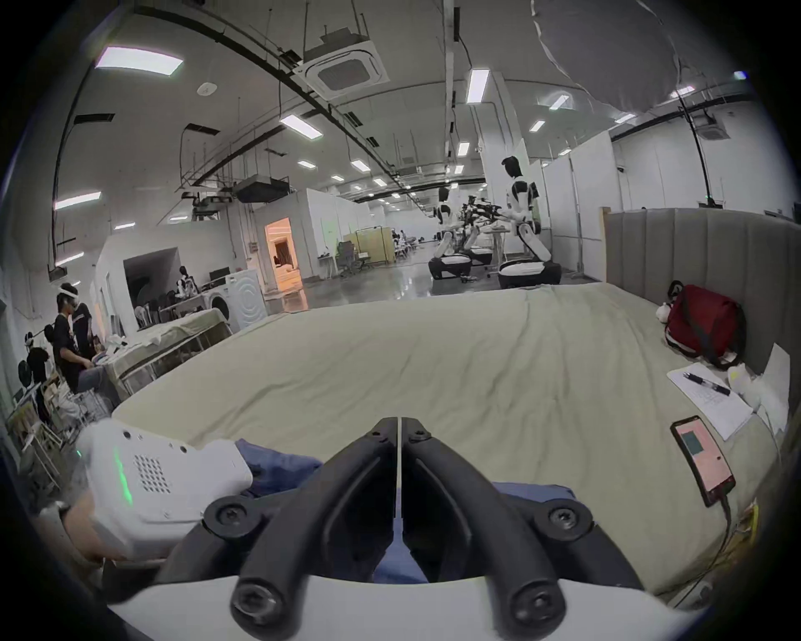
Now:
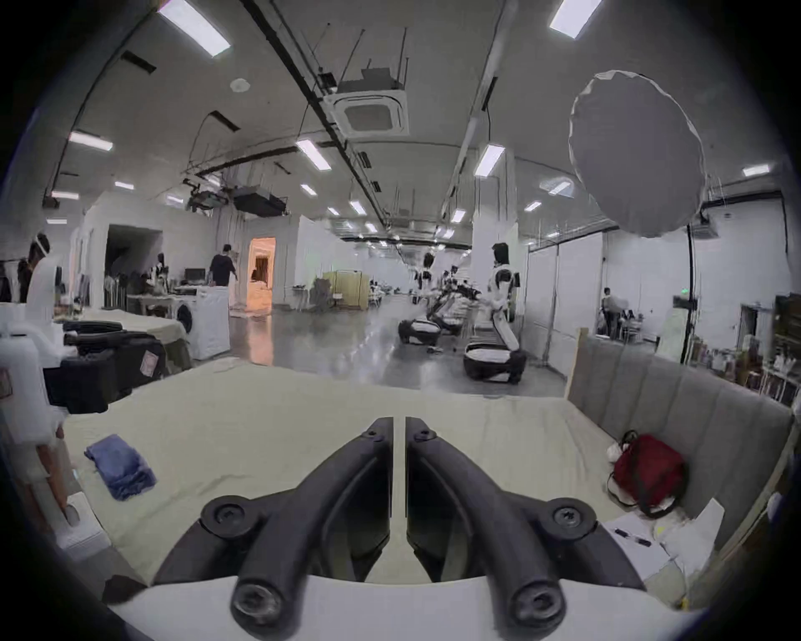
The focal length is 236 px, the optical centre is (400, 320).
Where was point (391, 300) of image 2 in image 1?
[418, 248]
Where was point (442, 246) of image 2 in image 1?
[455, 183]
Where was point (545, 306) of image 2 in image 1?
[571, 217]
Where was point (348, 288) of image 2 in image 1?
[372, 245]
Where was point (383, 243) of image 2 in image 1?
[396, 195]
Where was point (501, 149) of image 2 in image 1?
[486, 72]
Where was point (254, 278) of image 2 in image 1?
[278, 263]
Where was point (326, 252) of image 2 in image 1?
[341, 218]
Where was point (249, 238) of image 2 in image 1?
[262, 227]
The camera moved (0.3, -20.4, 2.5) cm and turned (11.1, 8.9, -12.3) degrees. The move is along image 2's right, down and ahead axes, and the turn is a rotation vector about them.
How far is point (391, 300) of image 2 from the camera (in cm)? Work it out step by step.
In image 1: (418, 248)
Lens distortion: small
Without the rotation = (418, 248) rotated by (-11.1, -8.9, 12.3) degrees = (391, 297)
Parallax in y = 297 - 300 = -3 px, too small to triangulate
Estimated depth ≈ 781.0 cm
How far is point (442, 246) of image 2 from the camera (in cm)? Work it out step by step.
In image 1: (455, 183)
Lens distortion: too large to triangulate
Estimated depth ≈ 777.2 cm
